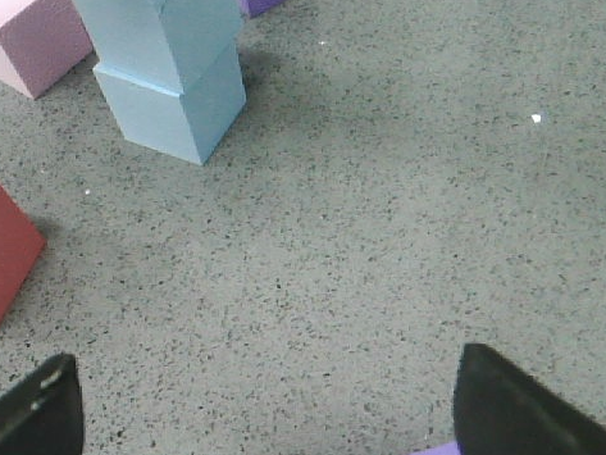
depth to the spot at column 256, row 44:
0.45m
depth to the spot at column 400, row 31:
0.44m
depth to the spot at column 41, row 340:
0.33m
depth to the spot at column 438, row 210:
0.36m
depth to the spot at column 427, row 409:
0.30m
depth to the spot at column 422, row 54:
0.43m
